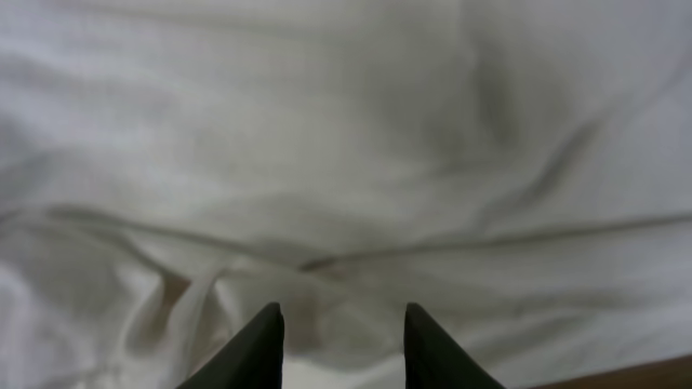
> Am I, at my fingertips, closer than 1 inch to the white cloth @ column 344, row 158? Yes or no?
No
